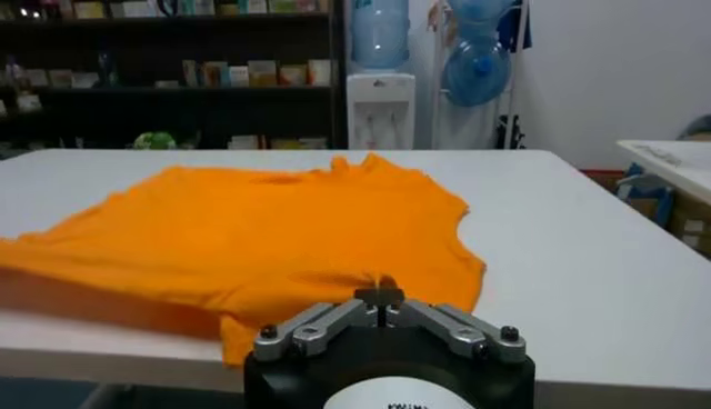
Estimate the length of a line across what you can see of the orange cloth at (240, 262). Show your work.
Physical span ≈ 39.9 cm
Edge pixels: (42, 275), (465, 249)
Span in the image = √((465 - 42)² + (275 - 249)²) = 424 px
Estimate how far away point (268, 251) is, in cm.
40.4
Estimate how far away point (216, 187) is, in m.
0.592
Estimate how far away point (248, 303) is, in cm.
28.4
